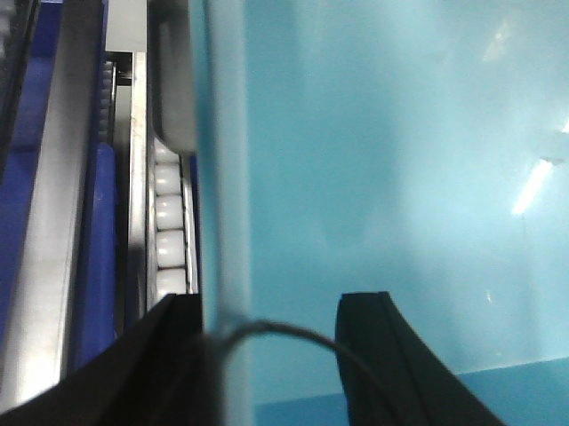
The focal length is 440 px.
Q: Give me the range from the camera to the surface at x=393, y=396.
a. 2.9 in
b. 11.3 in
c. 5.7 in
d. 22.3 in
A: a.
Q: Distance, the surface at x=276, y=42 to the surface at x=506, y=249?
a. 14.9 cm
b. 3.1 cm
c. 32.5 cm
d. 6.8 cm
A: a.
